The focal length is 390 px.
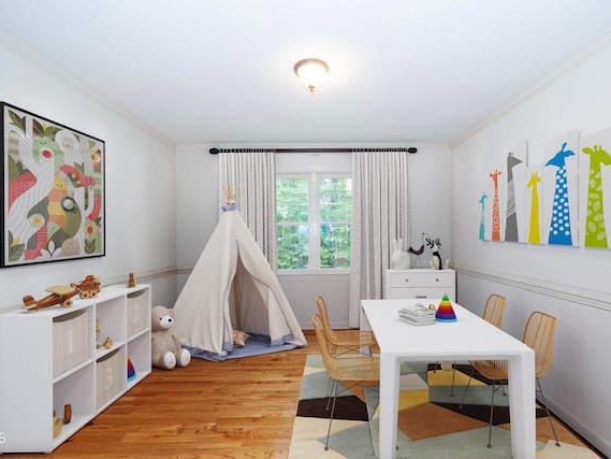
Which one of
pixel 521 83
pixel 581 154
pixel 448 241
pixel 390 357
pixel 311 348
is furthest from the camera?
pixel 448 241

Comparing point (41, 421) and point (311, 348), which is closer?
point (41, 421)

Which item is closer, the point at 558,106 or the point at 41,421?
the point at 41,421

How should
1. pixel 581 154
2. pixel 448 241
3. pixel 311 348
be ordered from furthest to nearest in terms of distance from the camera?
pixel 448 241
pixel 311 348
pixel 581 154

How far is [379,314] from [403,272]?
1817mm

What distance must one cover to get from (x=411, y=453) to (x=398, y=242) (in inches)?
112

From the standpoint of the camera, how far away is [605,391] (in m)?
2.30

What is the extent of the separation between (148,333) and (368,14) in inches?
123

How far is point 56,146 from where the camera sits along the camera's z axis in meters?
2.81

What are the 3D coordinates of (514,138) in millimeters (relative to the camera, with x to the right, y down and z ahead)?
(1837, -800, 3423)

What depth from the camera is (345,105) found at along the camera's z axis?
3665mm

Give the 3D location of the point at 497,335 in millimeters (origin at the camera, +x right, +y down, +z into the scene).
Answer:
(1118, 618, 2272)

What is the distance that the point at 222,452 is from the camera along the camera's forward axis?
234cm

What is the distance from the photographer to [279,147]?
204 inches

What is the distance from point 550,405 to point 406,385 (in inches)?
40.6

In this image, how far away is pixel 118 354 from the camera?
3.12 meters

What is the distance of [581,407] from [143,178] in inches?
168

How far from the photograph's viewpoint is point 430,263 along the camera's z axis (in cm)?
504

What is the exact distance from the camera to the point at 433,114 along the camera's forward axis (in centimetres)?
393

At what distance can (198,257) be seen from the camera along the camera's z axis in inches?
207

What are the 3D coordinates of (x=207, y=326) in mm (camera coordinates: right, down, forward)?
(-1018, 1009, 4143)

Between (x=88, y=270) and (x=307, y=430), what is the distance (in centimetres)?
214

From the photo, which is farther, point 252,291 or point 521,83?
point 252,291
